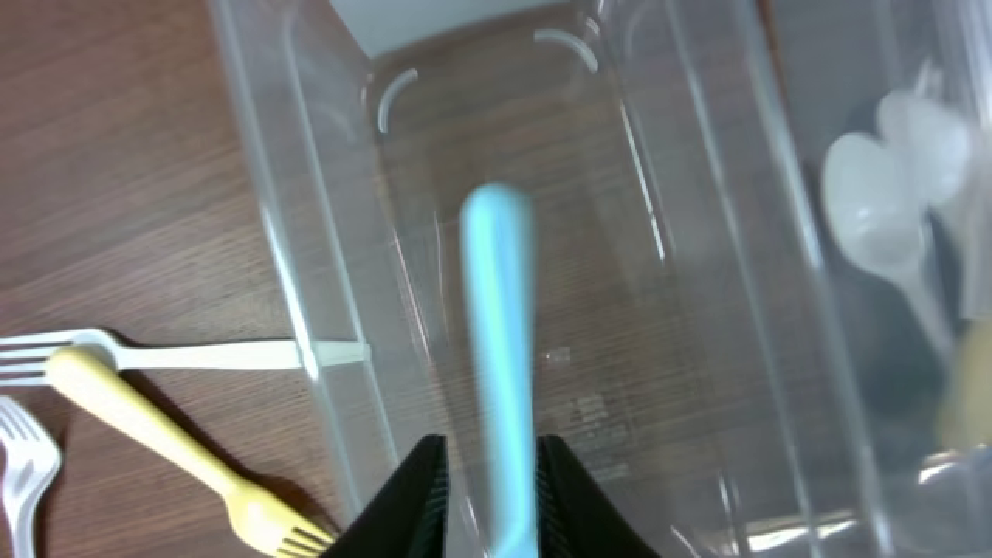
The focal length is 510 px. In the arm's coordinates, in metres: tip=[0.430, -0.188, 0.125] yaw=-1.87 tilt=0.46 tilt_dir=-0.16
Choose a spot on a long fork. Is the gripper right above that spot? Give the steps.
Long fork: pixel (33, 450)
Spot straight below the gripper: (514, 354)
Gap right in the image: about -0.236 m
Gap up in the image: about -0.052 m
Image right, in the arm's axes = (cos(yaw), sin(yaw)) = (cos(-1.87), sin(-1.87)) = (-0.295, -0.956)
Image up, in the arm's axes = (-sin(yaw), cos(yaw)) = (0.956, -0.295)
Move = gap right * image right + gap up * image up = -0.236 * (-0.295, -0.956) + (-0.052) * (0.956, -0.295) = (0.020, 0.241) m
Target = tip + move = (0.430, -0.188) + (0.020, 0.241) = (0.450, 0.053) m
Length of the move = sqrt(0.020^2 + 0.241^2) = 0.242 m
Lined up (within 0.02 m)? 0.242 >= 0.02, so no
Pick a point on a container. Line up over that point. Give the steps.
Container: pixel (636, 107)
Spot straight below the gripper: (514, 354)
Gap right in the image: about 0.054 m
Gap up in the image: about 0.111 m
Image right, in the arm's axes = (cos(yaw), sin(yaw)) = (cos(-1.87), sin(-1.87)) = (-0.295, -0.956)
Image up, in the arm's axes = (-sin(yaw), cos(yaw)) = (0.956, -0.295)
Move = gap right * image right + gap up * image up = 0.054 * (-0.295, -0.956) + 0.111 * (0.956, -0.295) = (0.090, -0.084) m
Target = tip + move = (0.430, -0.188) + (0.090, -0.084) = (0.520, -0.272) m
Length of the move = sqrt(0.090^2 + (-0.084)^2) = 0.123 m
Lined up before the move (within 0.02 m)? 0.123 >= 0.02, so no
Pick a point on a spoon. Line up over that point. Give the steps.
Spoon: pixel (870, 206)
Spot straight below the gripper: (514, 354)
Gap right in the image: about 0.147 m
Gap up in the image: about 0.065 m
Image right, in the arm's axes = (cos(yaw), sin(yaw)) = (cos(-1.87), sin(-1.87)) = (-0.295, -0.956)
Image up, in the arm's axes = (-sin(yaw), cos(yaw)) = (0.956, -0.295)
Move = gap right * image right + gap up * image up = 0.147 * (-0.295, -0.956) + 0.065 * (0.956, -0.295) = (0.019, -0.160) m
Target = tip + move = (0.430, -0.188) + (0.019, -0.160) = (0.449, -0.348) m
Length of the move = sqrt(0.019^2 + (-0.160)^2) = 0.161 m
Lined up before the move (within 0.02 m)? 0.161 >= 0.02, so no
